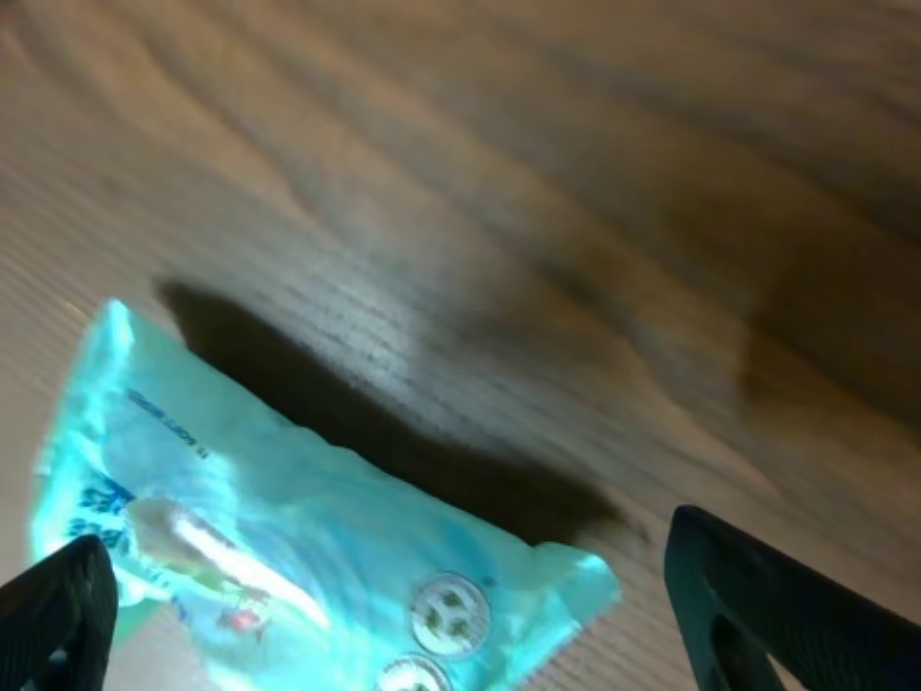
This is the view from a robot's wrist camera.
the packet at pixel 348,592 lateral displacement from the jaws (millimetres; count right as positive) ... -4
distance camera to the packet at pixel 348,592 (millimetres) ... 111
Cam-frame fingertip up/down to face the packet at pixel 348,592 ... down
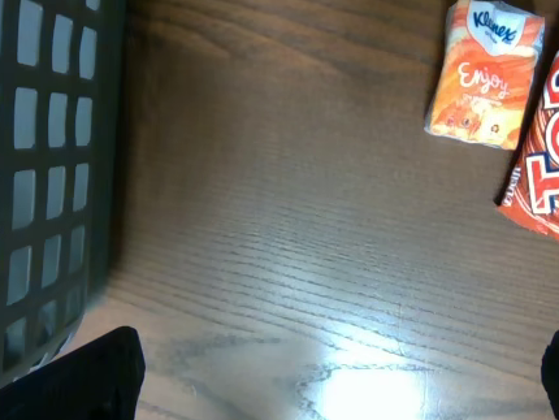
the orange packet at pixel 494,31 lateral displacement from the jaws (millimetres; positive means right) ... +84
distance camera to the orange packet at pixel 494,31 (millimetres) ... 226
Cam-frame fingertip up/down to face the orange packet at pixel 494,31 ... up
